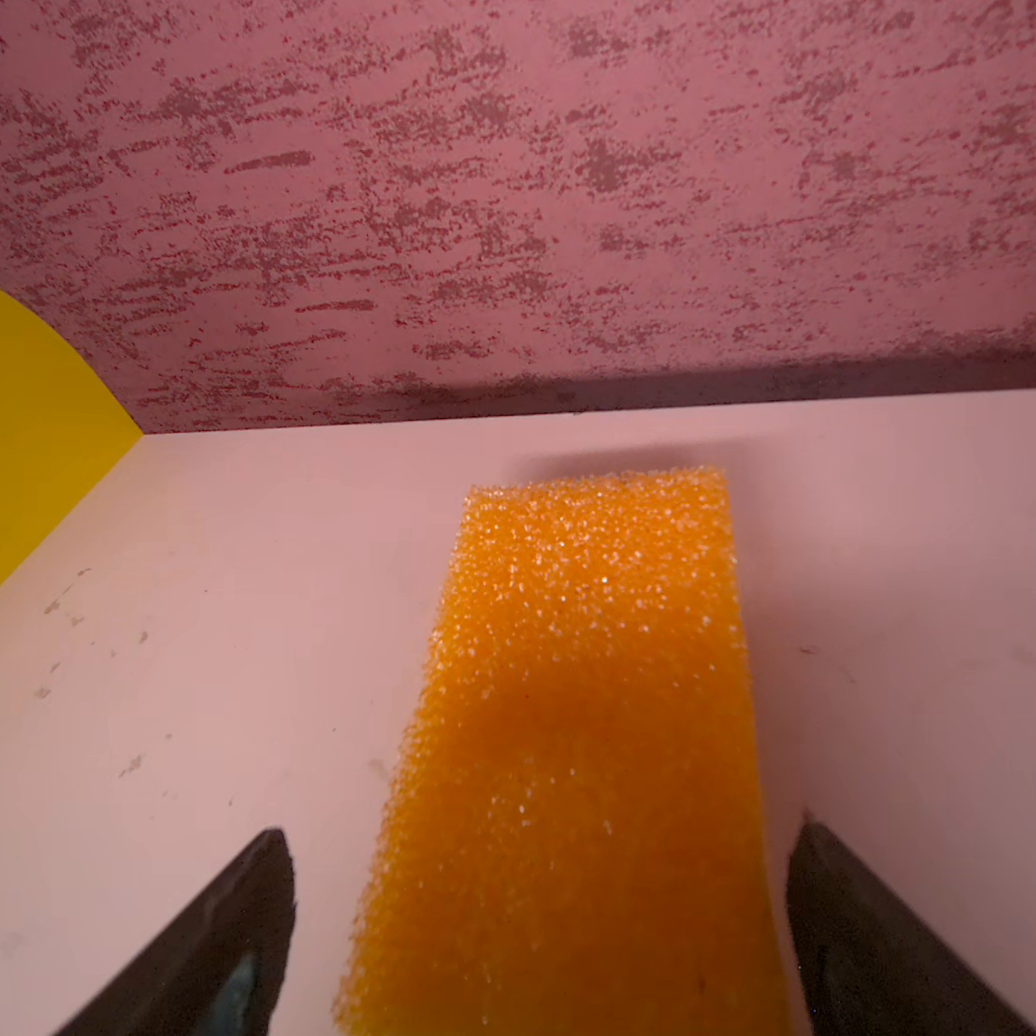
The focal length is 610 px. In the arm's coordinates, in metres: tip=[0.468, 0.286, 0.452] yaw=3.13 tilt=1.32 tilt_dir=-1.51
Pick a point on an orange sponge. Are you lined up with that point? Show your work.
Orange sponge: pixel (574, 744)
Going straight down, the gripper lands at: (548, 893)
Gap right in the image ~ 0.006 m
Gap up in the image ~ 0.024 m
Image right, in the arm's axes = (cos(yaw), sin(yaw)) = (cos(3.13), sin(3.13)) = (-1.000, 0.012)
Image up, in the arm's axes = (-sin(yaw), cos(yaw)) = (-0.012, -1.000)
Move = gap right * image right + gap up * image up = 0.006 * (-1.000, 0.012) + 0.024 * (-0.012, -1.000) = (-0.006, -0.024) m
Target = tip + move = (0.468, 0.286) + (-0.006, -0.024) = (0.462, 0.262) m
Length of the move = sqrt((-0.006)**2 + (-0.024)**2) = 0.025 m
Lined up (within 0.02 m)? 0.025 >= 0.02, so no
